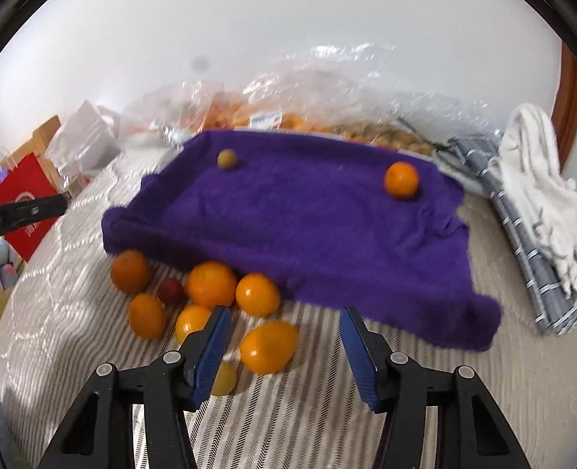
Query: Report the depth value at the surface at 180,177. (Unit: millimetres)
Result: Depth: 275 millimetres.
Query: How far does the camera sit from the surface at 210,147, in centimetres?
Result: That's 31.9 centimetres.
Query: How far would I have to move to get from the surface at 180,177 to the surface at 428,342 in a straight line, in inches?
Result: That's roughly 12.4 inches.
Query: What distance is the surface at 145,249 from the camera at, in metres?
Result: Around 0.203 metres.
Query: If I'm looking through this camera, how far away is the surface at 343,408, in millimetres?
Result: I'd say 125 millimetres.
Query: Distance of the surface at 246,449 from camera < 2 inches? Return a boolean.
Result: False
